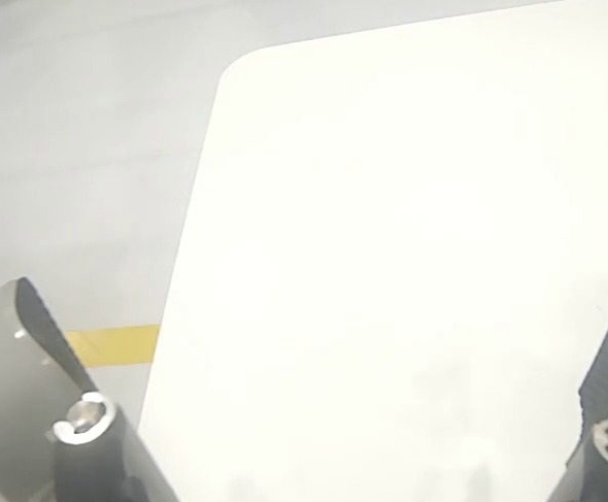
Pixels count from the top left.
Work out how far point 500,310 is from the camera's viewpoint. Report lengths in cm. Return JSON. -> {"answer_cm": 29.7}
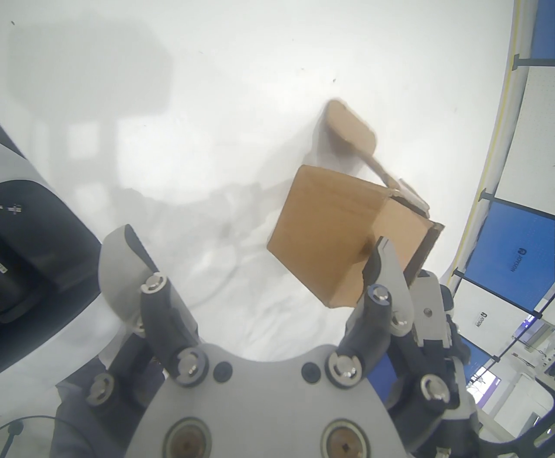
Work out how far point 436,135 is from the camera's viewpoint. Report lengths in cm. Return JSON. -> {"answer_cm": 26.1}
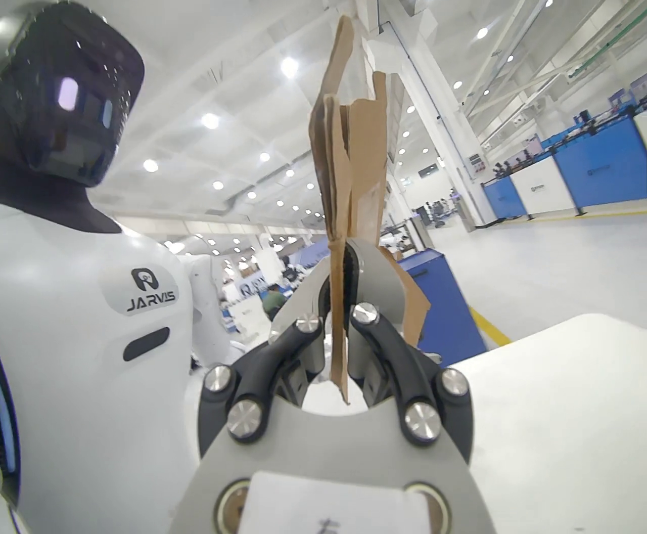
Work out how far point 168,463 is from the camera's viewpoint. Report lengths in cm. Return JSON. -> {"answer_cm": 28.6}
